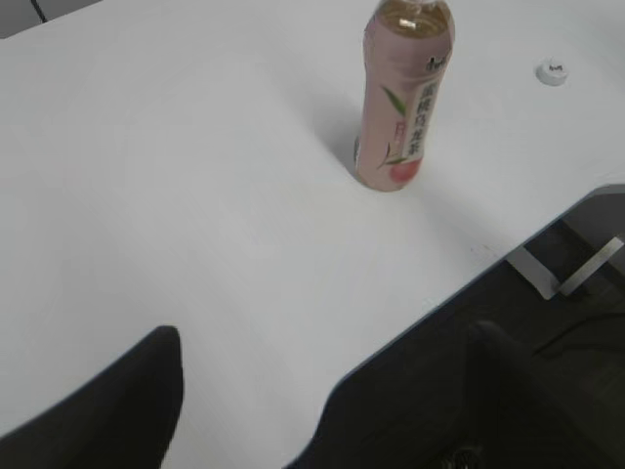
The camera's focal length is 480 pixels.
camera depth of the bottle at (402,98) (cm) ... 32
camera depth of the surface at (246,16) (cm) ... 56
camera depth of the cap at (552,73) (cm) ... 48
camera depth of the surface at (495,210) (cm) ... 40
